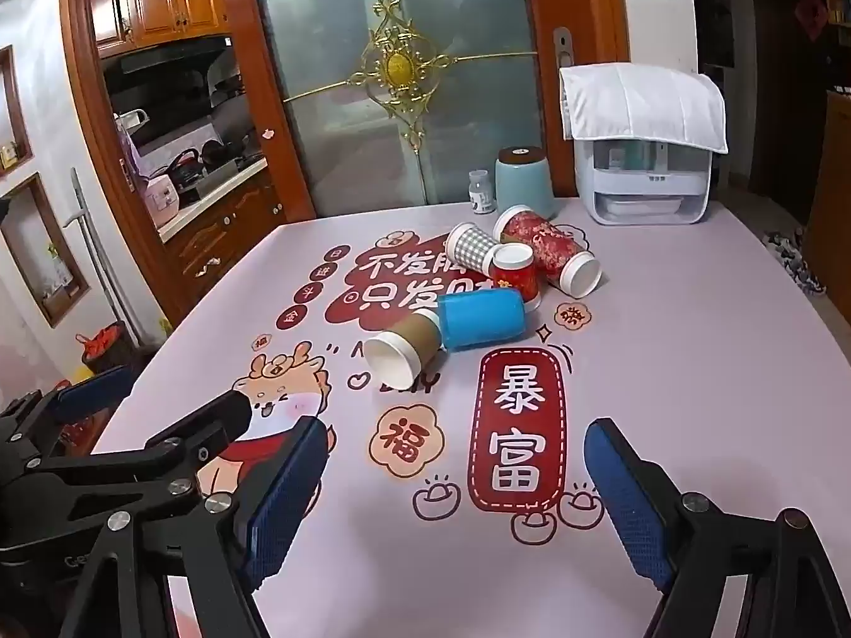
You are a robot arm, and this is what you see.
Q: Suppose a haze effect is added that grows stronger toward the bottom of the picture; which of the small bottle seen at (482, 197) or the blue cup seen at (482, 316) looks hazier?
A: the blue cup
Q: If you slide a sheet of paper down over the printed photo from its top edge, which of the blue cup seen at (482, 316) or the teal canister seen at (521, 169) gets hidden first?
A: the teal canister
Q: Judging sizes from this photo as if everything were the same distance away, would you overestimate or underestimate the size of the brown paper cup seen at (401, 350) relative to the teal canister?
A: overestimate
